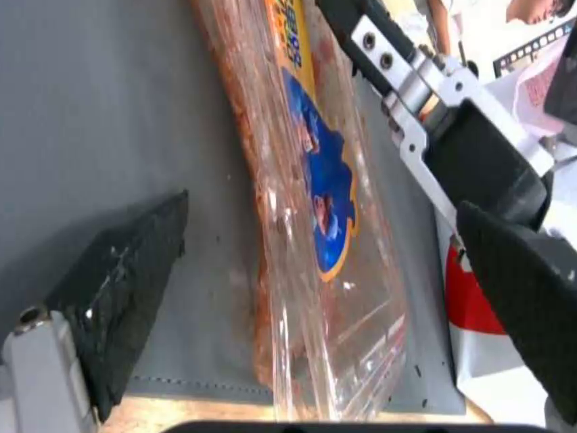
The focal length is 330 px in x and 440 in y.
Prompt: Tell me if point (250, 328) is beyond 0.1 m from the camera. Yes or no?
Response: Yes

Prompt: depth of point (212, 350)
In metres, please.
Response: 0.12 m

Prompt: need distance point (548, 201) to point (535, 303)
In metres, please.
Response: 0.07 m

